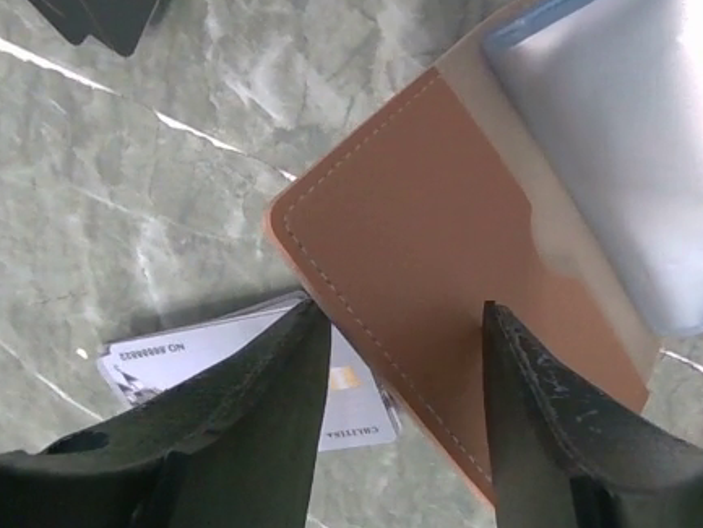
Will the fingertips stop short of the card holder seen at x=671, y=70 if the gripper is pushed forward 10 centimeters? Reply YES or NO. Answer: NO
Is your hand currently to the left of the card holder seen at x=671, y=70? Reply YES or NO. Answer: YES
